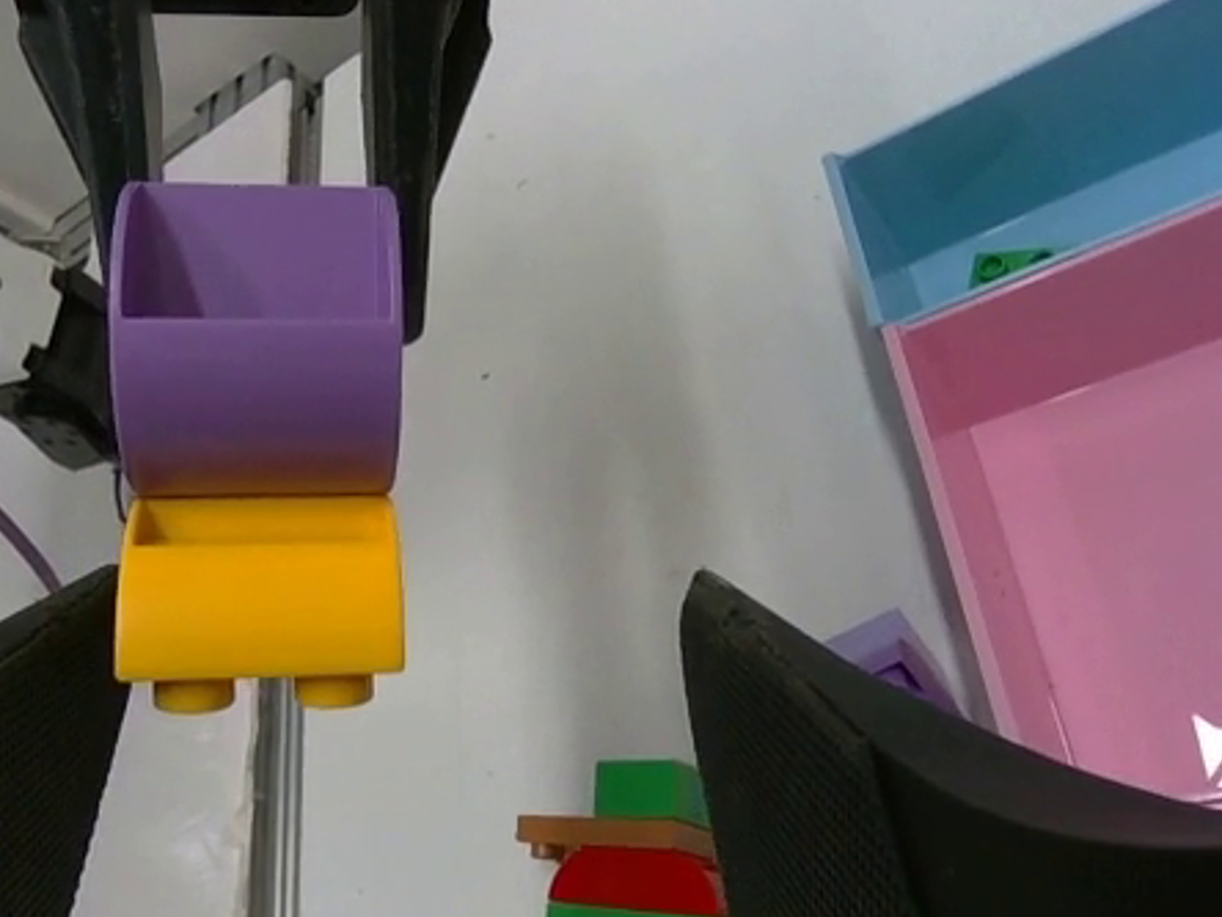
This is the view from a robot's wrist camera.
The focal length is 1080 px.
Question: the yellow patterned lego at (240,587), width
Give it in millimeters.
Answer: about 21mm

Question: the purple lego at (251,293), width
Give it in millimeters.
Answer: about 31mm

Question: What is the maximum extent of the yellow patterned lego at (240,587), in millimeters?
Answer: about 31mm

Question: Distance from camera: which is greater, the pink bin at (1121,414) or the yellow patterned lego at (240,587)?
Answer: the pink bin

